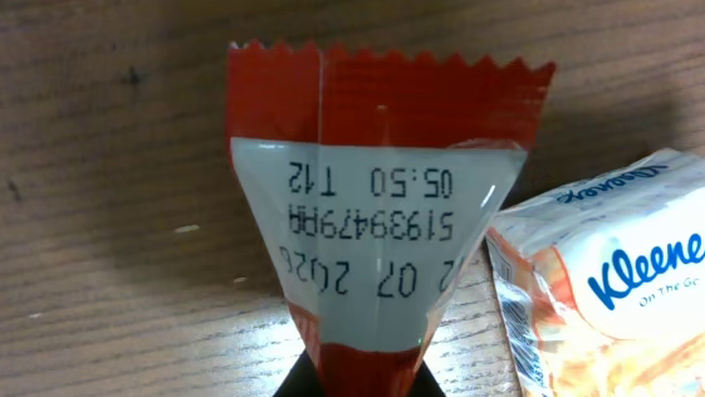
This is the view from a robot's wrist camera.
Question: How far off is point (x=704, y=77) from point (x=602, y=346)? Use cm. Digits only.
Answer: 7.1

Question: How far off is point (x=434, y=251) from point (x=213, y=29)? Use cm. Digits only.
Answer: 6.5

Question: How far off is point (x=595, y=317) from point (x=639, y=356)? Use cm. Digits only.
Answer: 1.5

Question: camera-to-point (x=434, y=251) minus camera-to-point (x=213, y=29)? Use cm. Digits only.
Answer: -2.2

